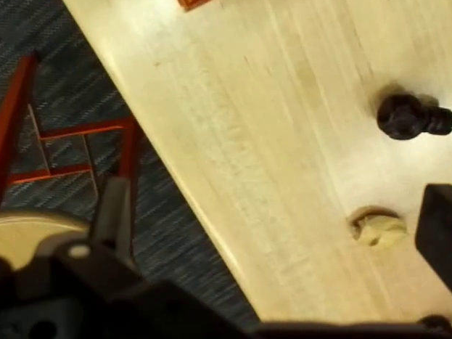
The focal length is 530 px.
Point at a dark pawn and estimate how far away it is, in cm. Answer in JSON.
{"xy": [408, 118], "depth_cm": 29.2}
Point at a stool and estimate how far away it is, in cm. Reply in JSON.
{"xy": [8, 234], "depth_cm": 73.4}
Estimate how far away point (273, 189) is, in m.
0.334
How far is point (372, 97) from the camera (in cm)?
30.9
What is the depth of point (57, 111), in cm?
134.9
